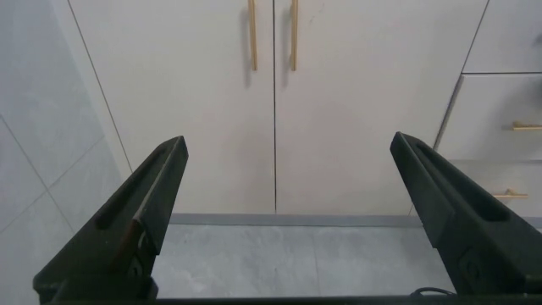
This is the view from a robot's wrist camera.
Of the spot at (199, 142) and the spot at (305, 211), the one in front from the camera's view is the spot at (199, 142).
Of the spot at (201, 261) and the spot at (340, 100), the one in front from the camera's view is the spot at (340, 100).
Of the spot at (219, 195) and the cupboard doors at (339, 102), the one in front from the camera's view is the cupboard doors at (339, 102).
